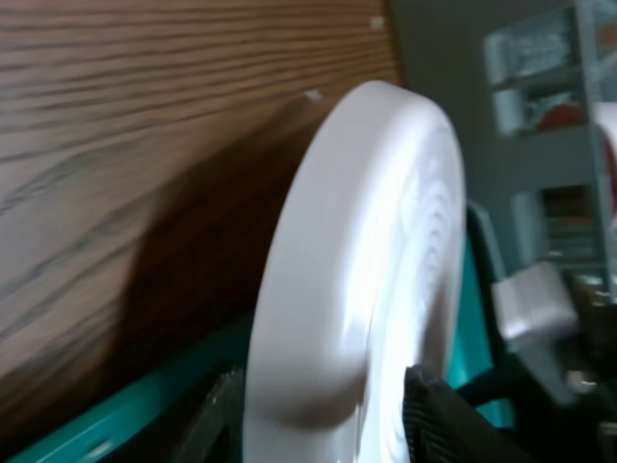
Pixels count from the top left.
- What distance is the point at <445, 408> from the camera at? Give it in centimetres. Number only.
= 6.9
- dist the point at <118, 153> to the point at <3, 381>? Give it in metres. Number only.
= 0.069
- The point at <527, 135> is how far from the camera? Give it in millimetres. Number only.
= 238
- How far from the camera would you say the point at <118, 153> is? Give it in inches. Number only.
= 5.2
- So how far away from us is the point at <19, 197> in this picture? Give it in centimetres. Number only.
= 11.2
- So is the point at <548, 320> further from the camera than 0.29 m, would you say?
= No.
